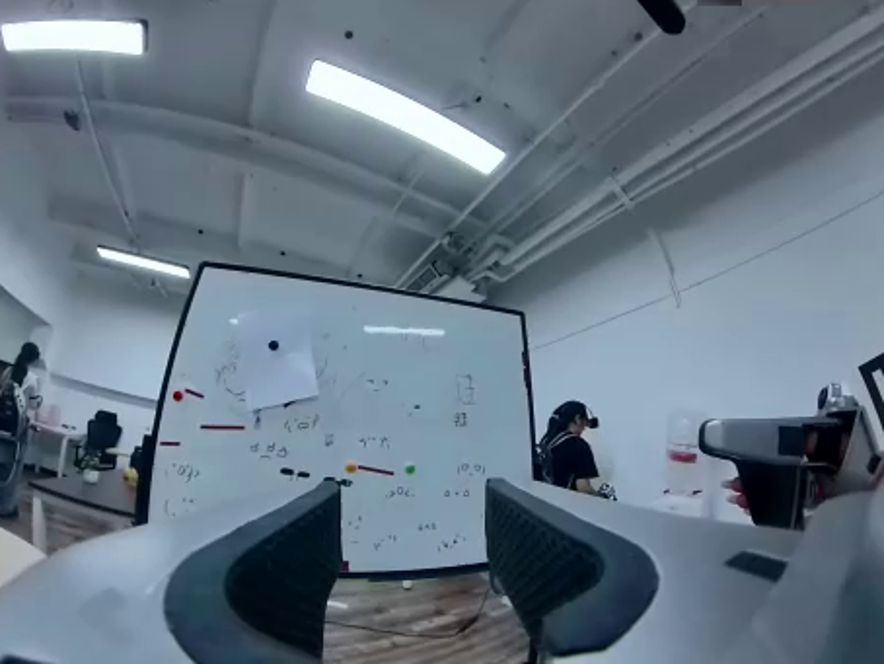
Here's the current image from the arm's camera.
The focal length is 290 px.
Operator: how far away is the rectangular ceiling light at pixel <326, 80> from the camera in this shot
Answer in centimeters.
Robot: Approximately 119.9 cm
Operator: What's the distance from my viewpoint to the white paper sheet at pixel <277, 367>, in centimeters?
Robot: Approximately 82.4 cm
